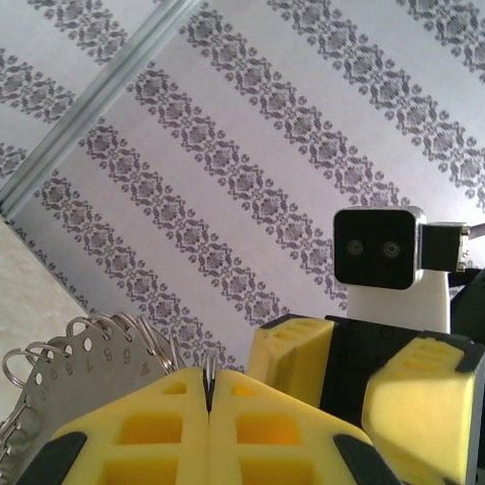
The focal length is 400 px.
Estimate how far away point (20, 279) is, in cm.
59.2
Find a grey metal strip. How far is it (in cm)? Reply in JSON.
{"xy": [154, 34], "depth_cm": 67.8}
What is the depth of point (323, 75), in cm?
65.5
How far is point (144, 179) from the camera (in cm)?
72.1
